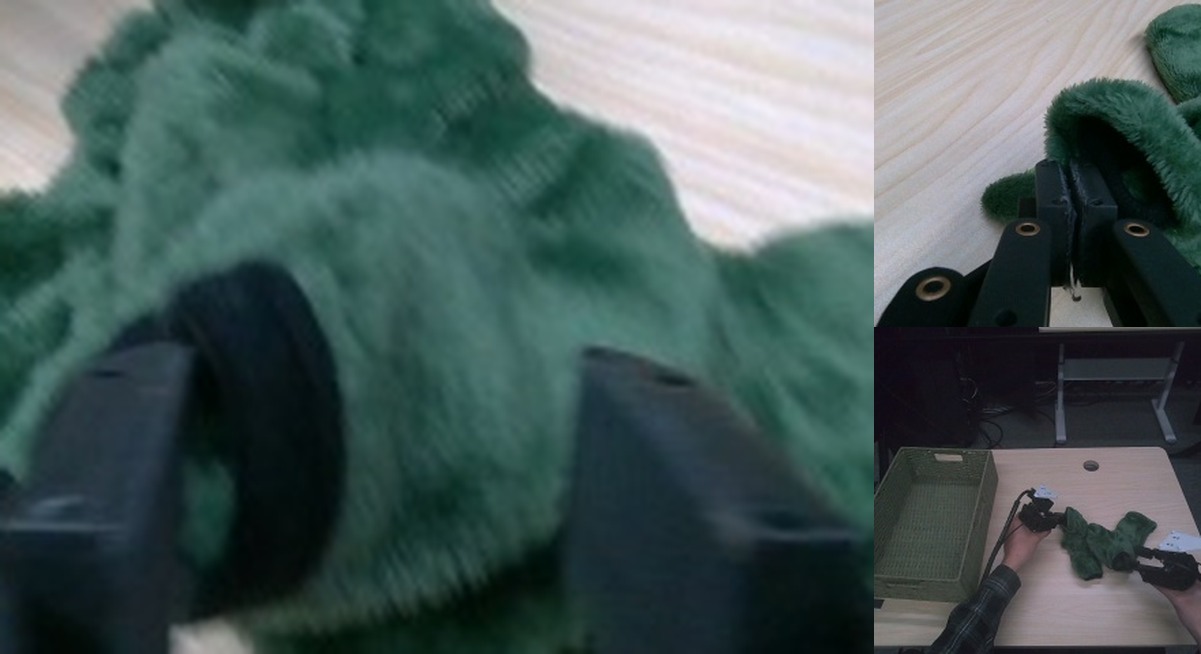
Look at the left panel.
1. How far back from the lens is the spot at [305, 537], in cm? Return JSON.
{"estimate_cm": 11.0}
2. I need the actual distance from the spot at [305, 537] to the spot at [106, 384], not the on-screen one. Give it in cm. Return JSON.
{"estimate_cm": 3.0}
3. Length of the straight line joining the spot at [761, 398] and the spot at [424, 136], in cm? Return JSON.
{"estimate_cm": 7.1}
